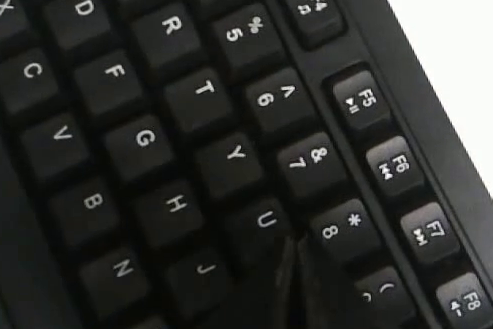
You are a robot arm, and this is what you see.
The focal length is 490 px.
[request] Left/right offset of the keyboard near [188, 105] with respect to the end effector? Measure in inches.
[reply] left: 1.1 in
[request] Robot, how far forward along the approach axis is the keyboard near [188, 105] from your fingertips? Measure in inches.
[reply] 0.9 in
